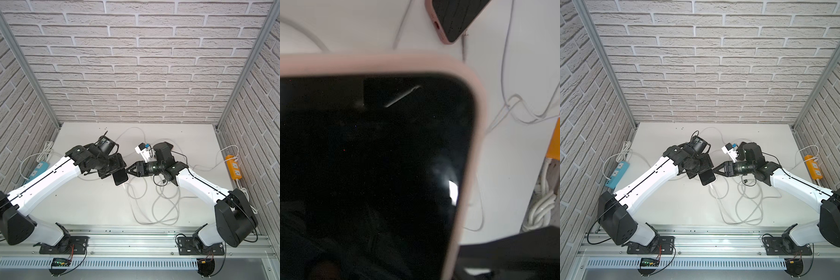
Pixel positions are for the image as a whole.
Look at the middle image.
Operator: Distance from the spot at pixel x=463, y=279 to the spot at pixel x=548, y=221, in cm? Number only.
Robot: 64.8
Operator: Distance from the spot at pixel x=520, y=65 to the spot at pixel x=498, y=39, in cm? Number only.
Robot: 8.0
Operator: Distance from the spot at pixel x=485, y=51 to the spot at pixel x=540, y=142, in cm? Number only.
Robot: 26.5
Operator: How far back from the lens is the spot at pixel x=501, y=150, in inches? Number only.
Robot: 21.2
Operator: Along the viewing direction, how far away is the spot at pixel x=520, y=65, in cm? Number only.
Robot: 51.4
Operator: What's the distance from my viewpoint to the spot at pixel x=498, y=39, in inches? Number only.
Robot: 17.9
